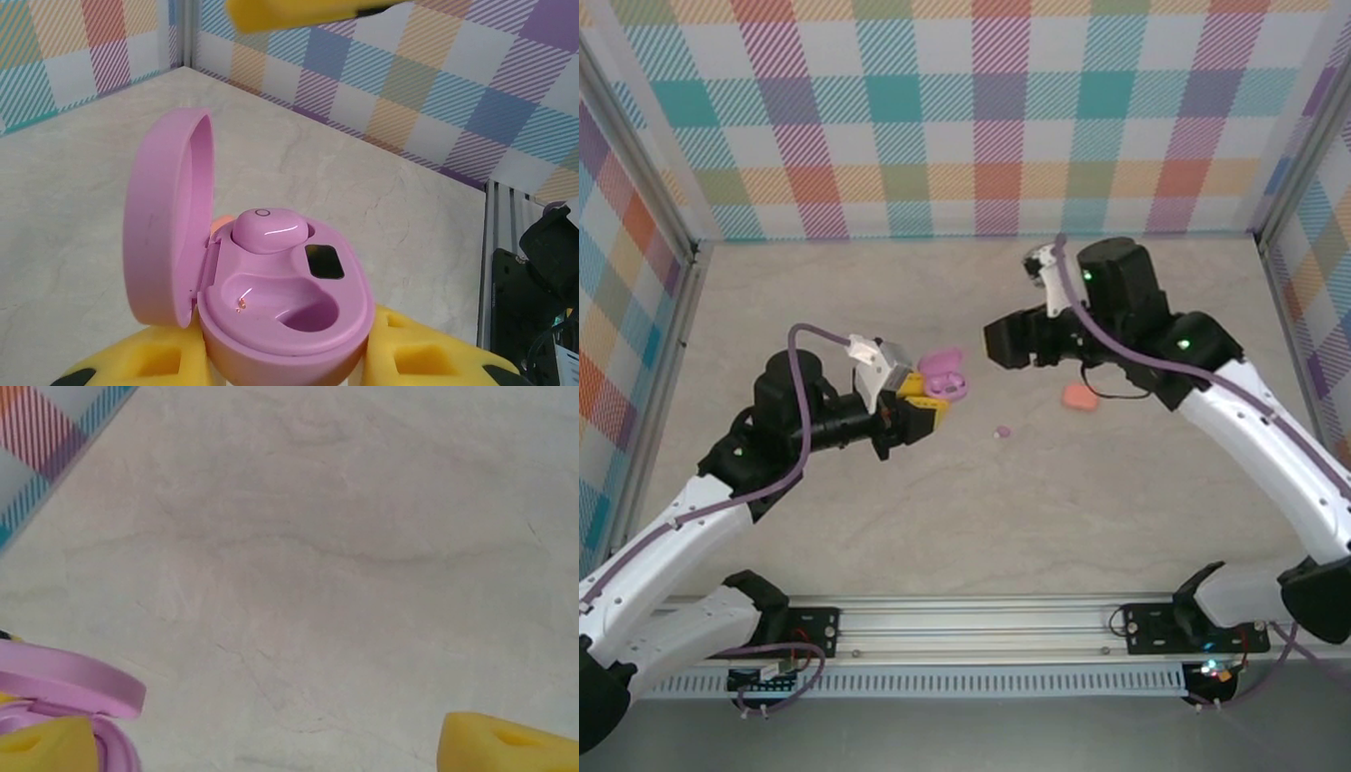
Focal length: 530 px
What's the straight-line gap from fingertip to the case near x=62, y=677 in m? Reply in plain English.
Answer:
My estimate: 0.068 metres.
